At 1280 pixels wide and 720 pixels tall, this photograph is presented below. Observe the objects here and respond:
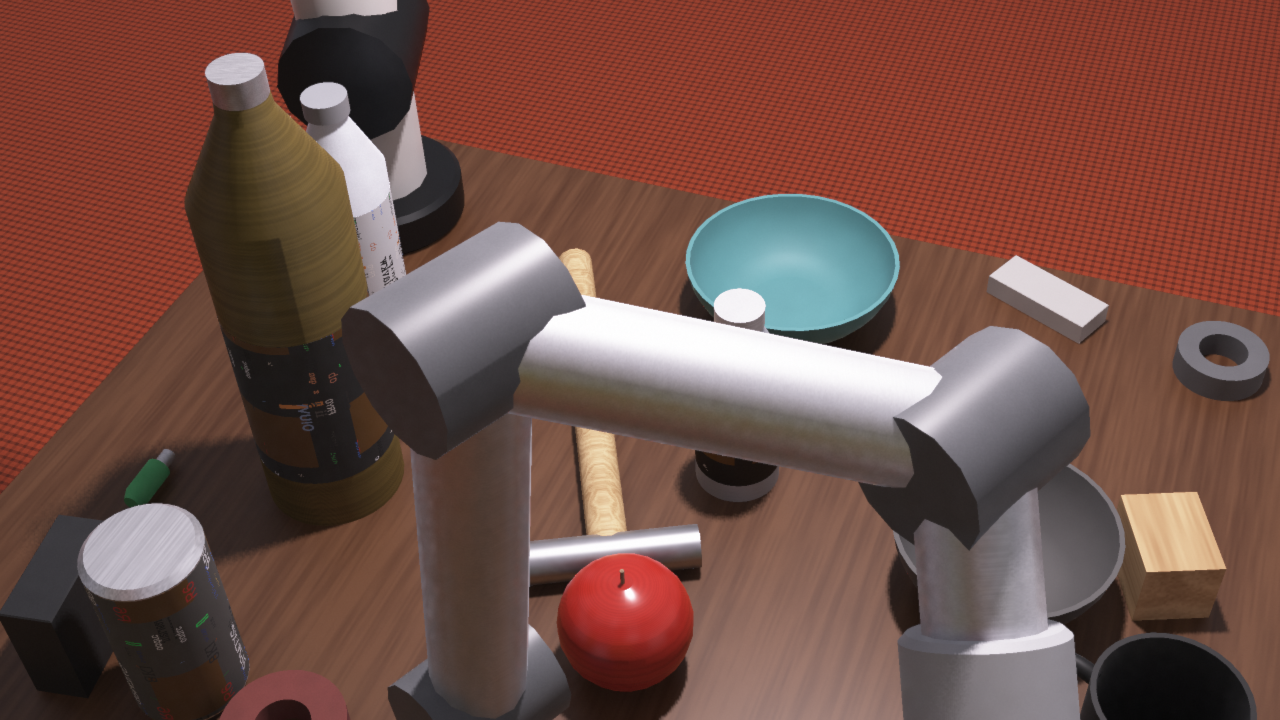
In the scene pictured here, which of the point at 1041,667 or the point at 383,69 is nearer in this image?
the point at 1041,667

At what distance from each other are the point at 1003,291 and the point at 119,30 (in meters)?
2.27

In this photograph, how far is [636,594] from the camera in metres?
0.84

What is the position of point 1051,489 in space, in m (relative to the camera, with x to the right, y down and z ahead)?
(0.250, 0.079, 0.933)

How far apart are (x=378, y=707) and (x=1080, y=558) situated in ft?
1.38

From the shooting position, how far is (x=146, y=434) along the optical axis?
40.92 inches

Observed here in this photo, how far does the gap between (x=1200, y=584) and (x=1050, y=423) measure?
0.39m

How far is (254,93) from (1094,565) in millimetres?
542

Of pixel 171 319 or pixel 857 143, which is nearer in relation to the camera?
pixel 171 319

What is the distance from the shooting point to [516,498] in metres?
0.59

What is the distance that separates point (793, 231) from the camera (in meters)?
1.14

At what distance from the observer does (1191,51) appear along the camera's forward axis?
107.81 inches

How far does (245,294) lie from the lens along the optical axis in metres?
0.84

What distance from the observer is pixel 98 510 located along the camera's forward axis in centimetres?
99.1

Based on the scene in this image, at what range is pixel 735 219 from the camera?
1.13 meters

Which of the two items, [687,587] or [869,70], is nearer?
[687,587]

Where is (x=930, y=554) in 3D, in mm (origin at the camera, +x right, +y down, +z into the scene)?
(105, 70, 554)
